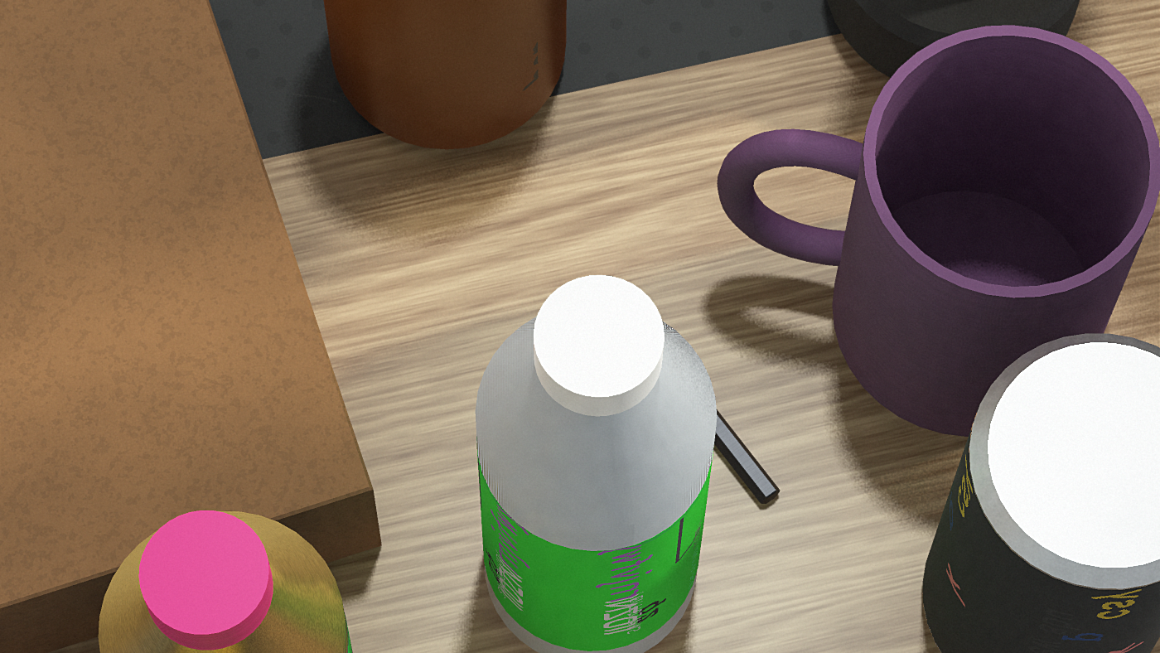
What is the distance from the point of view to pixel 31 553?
0.897 meters

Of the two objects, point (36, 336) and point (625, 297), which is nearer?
point (625, 297)

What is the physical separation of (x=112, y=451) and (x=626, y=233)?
16.9 cm

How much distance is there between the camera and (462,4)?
2.967 feet

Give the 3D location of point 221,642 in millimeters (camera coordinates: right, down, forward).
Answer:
(-83, 73, 795)

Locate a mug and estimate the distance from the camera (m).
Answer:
(978, 197), 0.987 m

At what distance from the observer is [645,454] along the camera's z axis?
0.814 m

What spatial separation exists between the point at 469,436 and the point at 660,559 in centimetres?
11.3

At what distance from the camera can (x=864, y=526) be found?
0.955 meters

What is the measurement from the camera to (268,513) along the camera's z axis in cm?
90.2

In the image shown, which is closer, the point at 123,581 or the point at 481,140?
the point at 123,581

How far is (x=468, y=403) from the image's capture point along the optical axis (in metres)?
0.967

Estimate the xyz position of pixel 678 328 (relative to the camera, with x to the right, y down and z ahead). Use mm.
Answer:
(28, 1, 976)

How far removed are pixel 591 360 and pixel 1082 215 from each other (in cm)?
22.6

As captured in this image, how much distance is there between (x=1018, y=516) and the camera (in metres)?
0.828

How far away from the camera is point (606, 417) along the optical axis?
31.52 inches

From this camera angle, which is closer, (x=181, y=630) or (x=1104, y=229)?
(x=181, y=630)

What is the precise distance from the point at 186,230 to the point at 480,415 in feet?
0.447
